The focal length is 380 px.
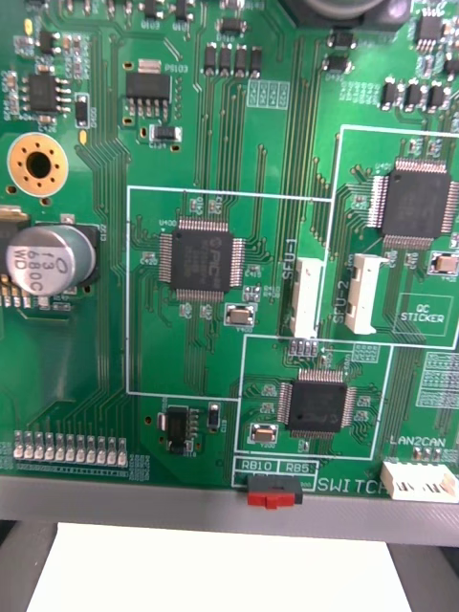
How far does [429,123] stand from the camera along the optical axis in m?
0.06

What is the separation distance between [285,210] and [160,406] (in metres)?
0.04

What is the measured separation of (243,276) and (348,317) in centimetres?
1.9

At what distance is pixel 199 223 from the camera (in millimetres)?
60

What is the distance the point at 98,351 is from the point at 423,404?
2.33 inches

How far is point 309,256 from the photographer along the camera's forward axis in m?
0.06

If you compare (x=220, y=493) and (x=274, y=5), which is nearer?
(x=274, y=5)

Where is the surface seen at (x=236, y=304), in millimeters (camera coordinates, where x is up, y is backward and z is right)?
(0, -64, 2)

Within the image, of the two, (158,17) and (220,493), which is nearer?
(158,17)

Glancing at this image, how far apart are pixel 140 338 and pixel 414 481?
0.06m

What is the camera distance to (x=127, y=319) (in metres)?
0.07

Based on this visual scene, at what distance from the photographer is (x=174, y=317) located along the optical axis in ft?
0.21

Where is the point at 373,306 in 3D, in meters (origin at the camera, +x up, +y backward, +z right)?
(0.000, -0.064, 0.025)

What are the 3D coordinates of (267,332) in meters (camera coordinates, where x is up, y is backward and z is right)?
(-0.004, -0.065, 0.007)

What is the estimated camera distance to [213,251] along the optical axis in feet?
0.20

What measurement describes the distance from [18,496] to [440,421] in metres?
0.08

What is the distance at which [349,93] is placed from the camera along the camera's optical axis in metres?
0.06

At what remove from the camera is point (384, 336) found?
0.07 metres

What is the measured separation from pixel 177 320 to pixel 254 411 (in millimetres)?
22

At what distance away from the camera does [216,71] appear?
0.181 ft
